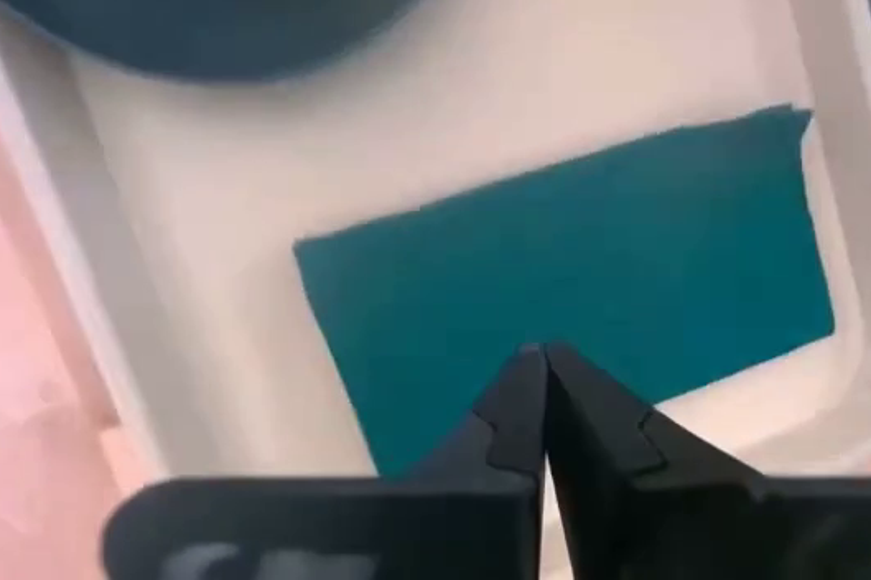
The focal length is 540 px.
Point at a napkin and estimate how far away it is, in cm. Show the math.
Pixel: (631, 234)
Endpoints: (336, 365), (811, 220)
Span in pixels = √((811 − 336)² + (365 − 220)²) = 497 px
Actual span ≈ 22.5 cm
Depth = focal length × actual span ÷ span in pixels = 540 × 22.5 ÷ 497 = 24.4 cm
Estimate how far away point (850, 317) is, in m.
0.258
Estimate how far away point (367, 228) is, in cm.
22.1
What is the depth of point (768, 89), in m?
0.251
